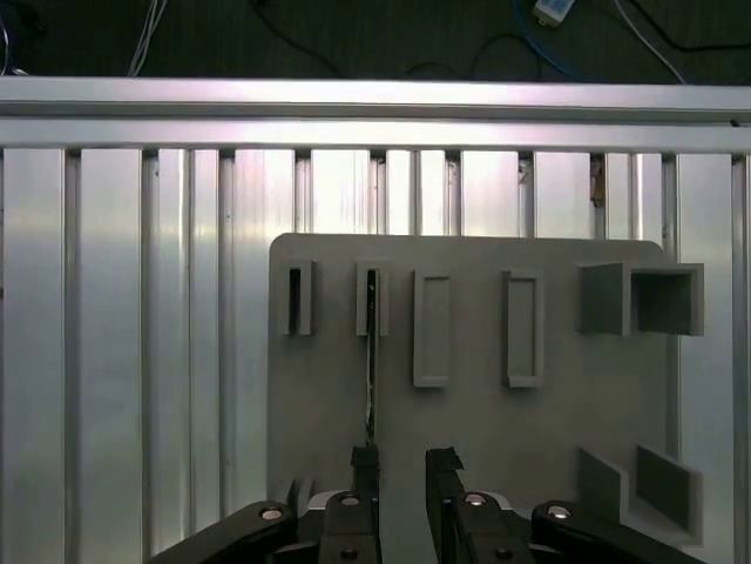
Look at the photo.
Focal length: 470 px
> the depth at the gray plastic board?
0.238 metres
